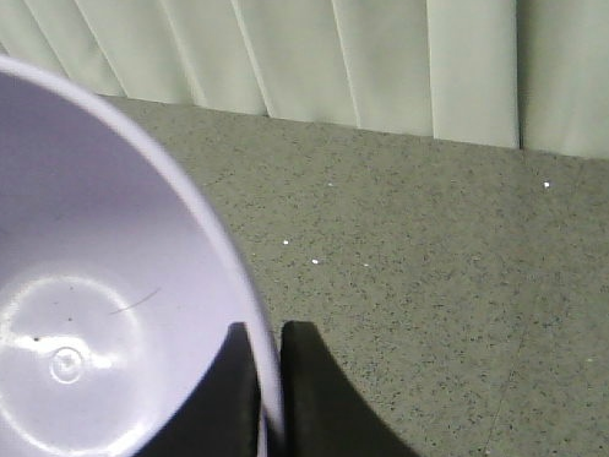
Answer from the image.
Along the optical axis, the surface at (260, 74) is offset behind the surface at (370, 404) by 10.2 inches.
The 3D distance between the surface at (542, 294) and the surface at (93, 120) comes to 18.8 inches.
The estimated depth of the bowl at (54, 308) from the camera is 6.6 inches.
